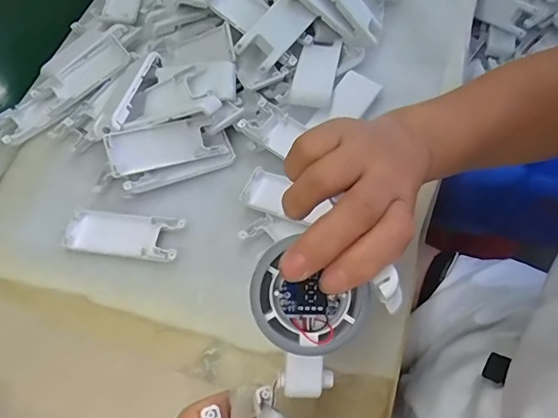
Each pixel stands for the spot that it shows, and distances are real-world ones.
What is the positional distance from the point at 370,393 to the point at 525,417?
0.108 metres

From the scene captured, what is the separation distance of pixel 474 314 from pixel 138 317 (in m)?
0.315

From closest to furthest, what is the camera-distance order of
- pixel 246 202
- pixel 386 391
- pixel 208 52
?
1. pixel 386 391
2. pixel 246 202
3. pixel 208 52

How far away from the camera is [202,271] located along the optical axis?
0.393 meters

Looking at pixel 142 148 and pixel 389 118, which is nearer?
pixel 389 118

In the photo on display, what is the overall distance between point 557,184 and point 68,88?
0.544 metres

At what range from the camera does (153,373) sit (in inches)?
14.50

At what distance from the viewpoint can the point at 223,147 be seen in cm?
44.7

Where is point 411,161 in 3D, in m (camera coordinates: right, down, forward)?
(0.079, -0.028, 0.278)

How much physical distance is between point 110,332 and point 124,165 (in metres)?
0.144

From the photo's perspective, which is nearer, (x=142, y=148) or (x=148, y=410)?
(x=148, y=410)

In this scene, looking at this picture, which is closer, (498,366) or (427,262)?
(498,366)

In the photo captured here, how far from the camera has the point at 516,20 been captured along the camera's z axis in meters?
0.643

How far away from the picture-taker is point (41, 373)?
0.372 m

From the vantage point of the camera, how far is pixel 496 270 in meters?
0.498

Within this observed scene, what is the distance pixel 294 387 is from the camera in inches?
9.52

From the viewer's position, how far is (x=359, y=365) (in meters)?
0.357

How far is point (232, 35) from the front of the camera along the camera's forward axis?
47.4cm

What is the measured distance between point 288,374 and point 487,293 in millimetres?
300

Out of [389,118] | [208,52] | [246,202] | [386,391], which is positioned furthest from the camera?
[208,52]

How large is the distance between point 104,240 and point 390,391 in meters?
0.270

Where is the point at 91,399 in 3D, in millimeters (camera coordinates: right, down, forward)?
(-144, 147, 360)

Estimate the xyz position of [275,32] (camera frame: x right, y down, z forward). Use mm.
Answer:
(-4, -171, 453)
